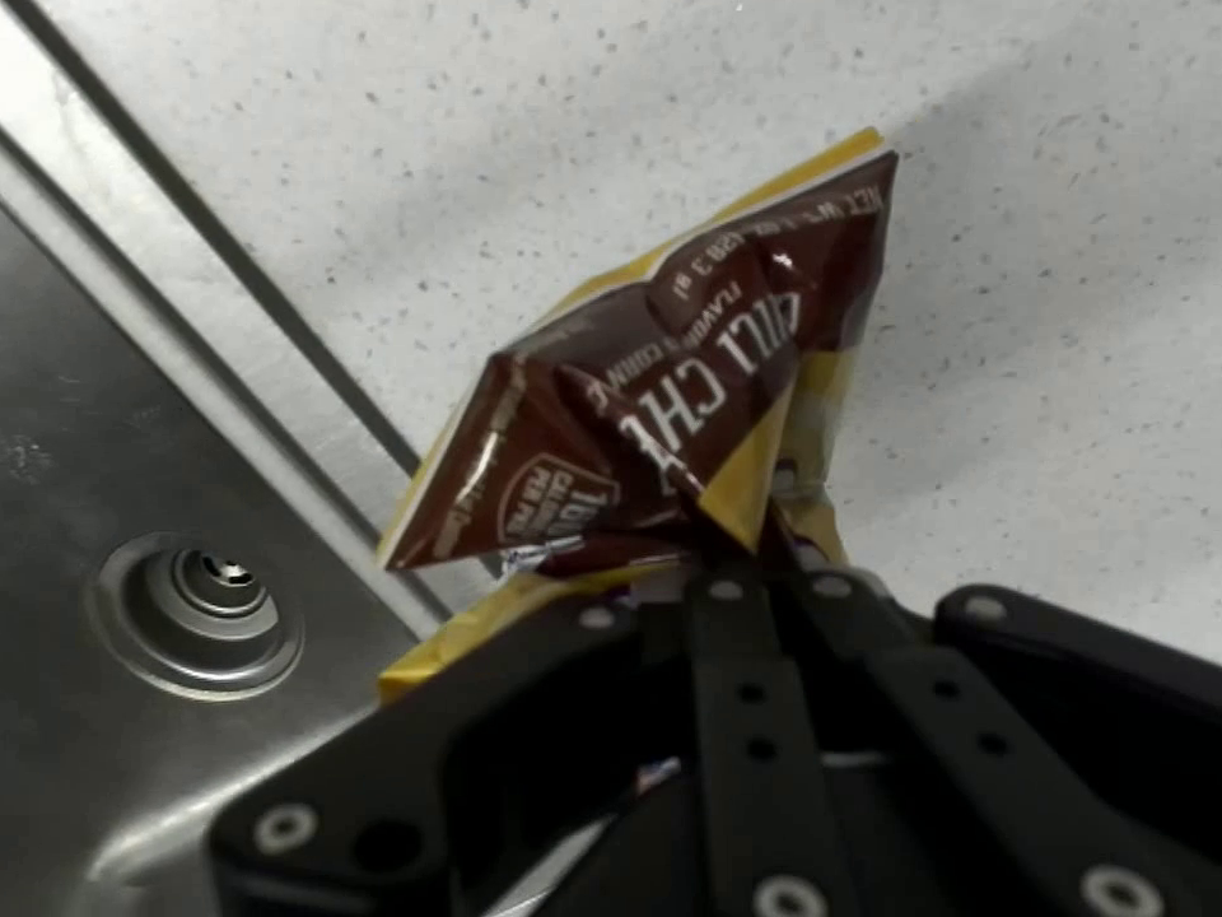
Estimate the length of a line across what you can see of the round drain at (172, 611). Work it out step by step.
True size ≈ 11.5 cm
Opposite edges: (98, 574), (287, 669)
Apparent size = √((287 − 98)² + (669 − 574)²) = 212 px
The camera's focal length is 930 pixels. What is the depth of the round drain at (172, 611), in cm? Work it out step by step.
Distance from the camera = focal length × true size ÷ apparent size = 930 × 11.5 ÷ 212 = 50.4 cm
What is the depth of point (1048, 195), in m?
0.261
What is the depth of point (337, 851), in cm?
8.2
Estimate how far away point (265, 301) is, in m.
0.280
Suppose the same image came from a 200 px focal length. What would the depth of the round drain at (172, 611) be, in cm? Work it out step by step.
Distance from the camera = focal length × true size ÷ apparent size = 200 × 11.5 ÷ 212 = 10.8 cm
